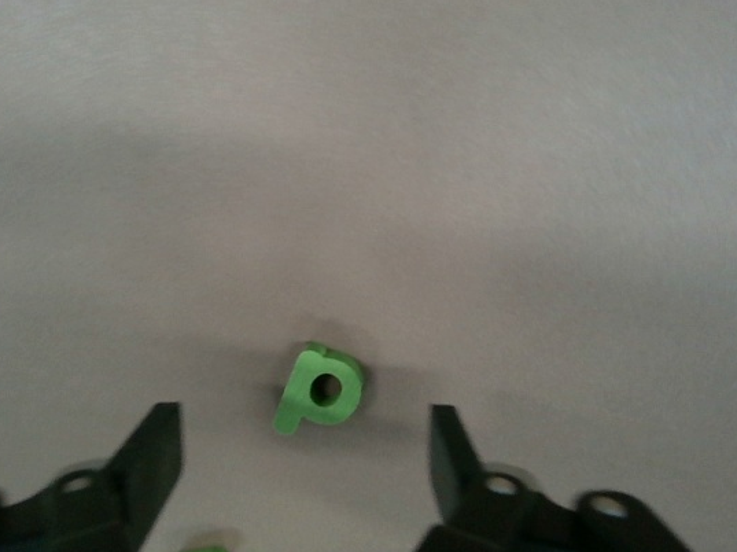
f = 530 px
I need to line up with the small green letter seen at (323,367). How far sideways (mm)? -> In the left-right direction, the small green letter seen at (323,367) is displaced from the claw by 6 millimetres to the right.
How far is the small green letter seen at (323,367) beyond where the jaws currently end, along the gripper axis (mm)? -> The approach depth from the fingertips to the small green letter seen at (323,367) is about 11 millimetres.
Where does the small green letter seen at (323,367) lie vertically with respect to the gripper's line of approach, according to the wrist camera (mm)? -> From the hand camera's perspective, the small green letter seen at (323,367) is offset from the gripper centerline by 21 millimetres up.
